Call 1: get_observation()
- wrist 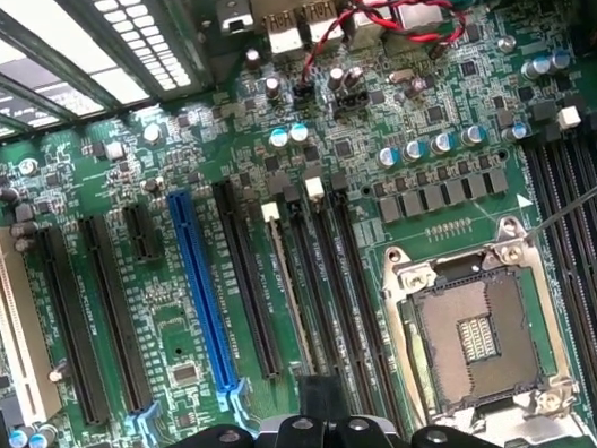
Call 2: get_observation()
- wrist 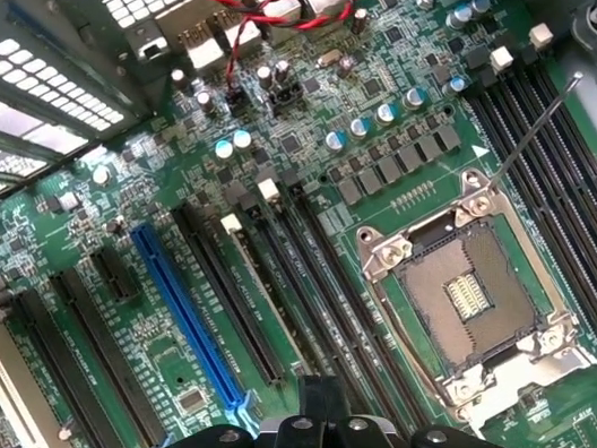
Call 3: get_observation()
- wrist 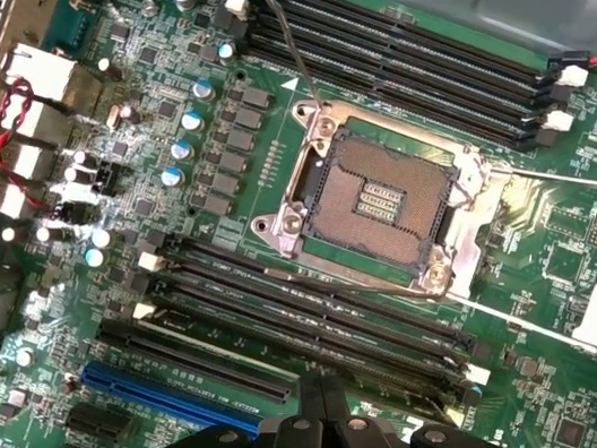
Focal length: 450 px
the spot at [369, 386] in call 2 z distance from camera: 0.203 m.
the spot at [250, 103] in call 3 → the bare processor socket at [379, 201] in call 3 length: 0.073 m.
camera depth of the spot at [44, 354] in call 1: 0.195 m.
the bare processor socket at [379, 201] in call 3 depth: 0.206 m.
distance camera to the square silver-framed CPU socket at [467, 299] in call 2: 0.209 m.
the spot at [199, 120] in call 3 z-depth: 0.194 m.
